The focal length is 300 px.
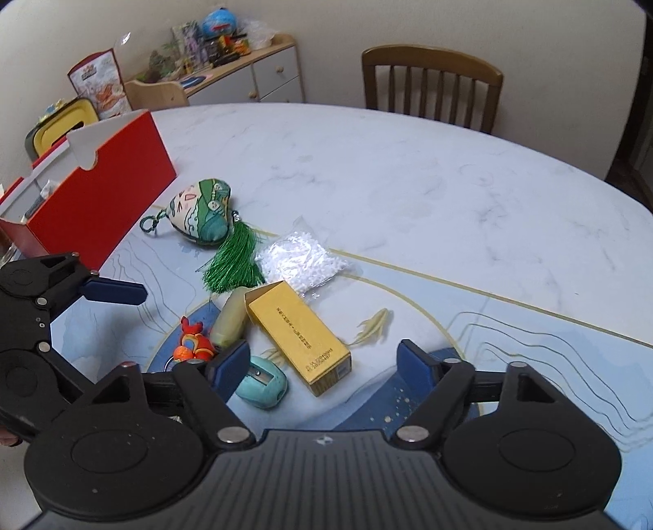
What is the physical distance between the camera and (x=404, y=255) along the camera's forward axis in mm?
249

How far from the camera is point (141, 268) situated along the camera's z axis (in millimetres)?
273

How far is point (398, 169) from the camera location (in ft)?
1.073

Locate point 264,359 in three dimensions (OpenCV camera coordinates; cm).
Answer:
(-3.8, 5.5, 18.7)

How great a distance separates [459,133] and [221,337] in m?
0.405

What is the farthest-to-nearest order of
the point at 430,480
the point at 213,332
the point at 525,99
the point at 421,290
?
1. the point at 525,99
2. the point at 421,290
3. the point at 213,332
4. the point at 430,480

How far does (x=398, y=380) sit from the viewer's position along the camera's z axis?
185 mm

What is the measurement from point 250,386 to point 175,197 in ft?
0.654

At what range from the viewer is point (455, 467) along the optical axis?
4.4 cm

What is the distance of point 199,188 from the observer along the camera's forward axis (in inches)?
10.76

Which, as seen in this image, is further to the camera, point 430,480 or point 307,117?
point 307,117

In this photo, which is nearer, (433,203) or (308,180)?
(433,203)

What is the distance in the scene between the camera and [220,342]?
0.621 feet

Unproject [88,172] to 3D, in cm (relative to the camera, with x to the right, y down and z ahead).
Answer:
(-24.7, -10.6, 23.9)

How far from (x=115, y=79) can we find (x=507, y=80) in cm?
113.8

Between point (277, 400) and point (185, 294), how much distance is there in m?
0.131

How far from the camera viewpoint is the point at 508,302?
8.25 inches

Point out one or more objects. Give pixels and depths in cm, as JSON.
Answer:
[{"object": "teal egg-shaped pencil sharpener", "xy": [263, 385], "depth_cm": 17.3}, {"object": "yellow rectangular cardboard box", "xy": [298, 330], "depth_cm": 18.0}, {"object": "red open-topped cardboard box", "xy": [102, 196], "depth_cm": 26.6}]
